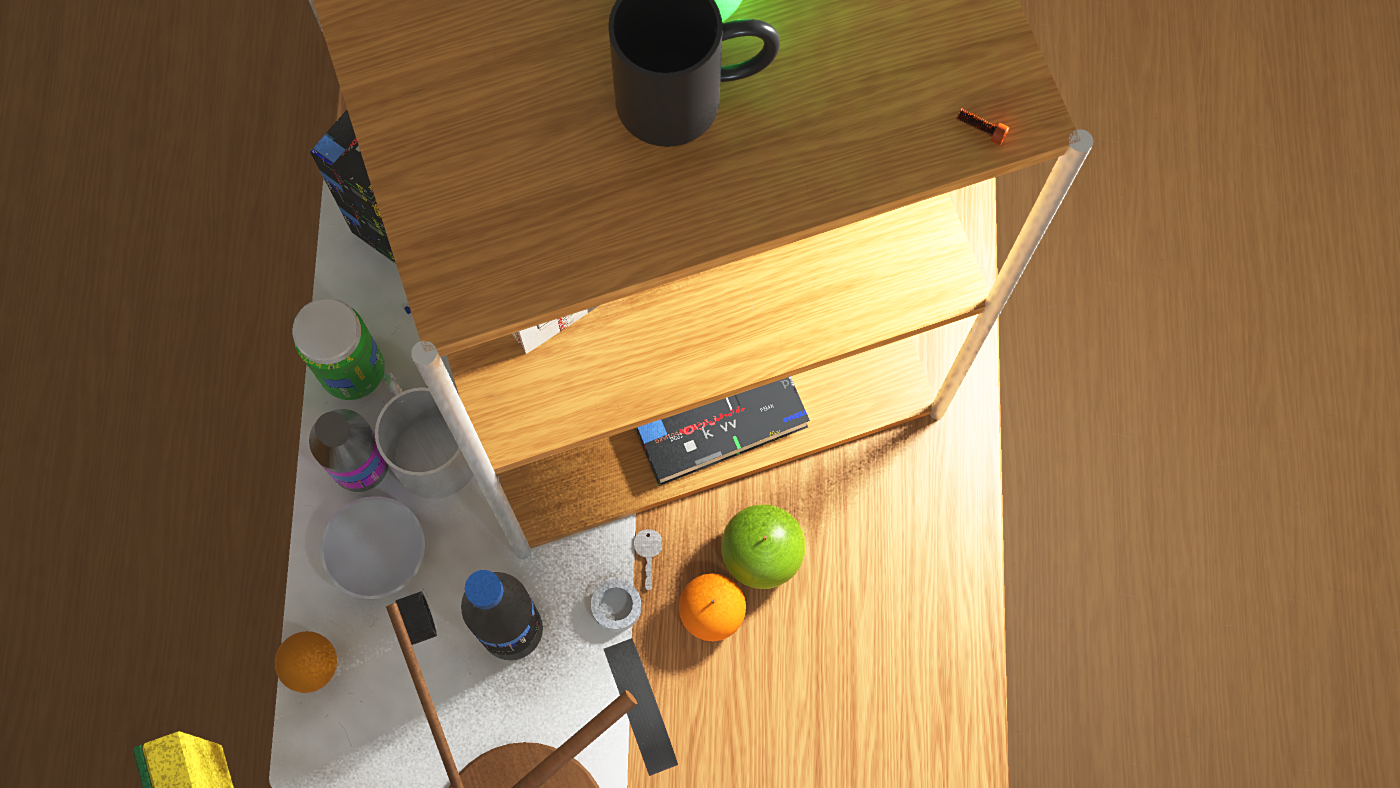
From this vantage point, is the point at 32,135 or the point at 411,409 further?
the point at 32,135

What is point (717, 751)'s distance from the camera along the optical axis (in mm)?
1561

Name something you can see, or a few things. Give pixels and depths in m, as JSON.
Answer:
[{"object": "mug", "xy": [676, 48], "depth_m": 1.052}, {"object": "jar", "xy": [338, 348], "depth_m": 1.532}]

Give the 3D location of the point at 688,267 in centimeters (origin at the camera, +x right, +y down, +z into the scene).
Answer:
(-0.7, -7.8, 102.2)

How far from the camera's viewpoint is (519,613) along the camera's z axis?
1441 mm

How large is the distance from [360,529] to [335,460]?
10.8 cm

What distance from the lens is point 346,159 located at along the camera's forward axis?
151.1cm

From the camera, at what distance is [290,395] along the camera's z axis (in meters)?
2.55

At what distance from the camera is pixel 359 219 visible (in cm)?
162.3

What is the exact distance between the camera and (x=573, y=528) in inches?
63.07

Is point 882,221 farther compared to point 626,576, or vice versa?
point 626,576

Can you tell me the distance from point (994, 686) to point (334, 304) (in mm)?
716

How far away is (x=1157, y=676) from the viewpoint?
2.44 m

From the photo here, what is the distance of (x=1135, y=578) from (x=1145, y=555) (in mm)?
39

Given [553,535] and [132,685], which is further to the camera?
[132,685]

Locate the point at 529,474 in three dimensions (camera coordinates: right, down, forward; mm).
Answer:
(-165, 78, 1617)

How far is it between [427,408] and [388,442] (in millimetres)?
50

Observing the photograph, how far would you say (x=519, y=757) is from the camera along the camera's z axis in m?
1.54
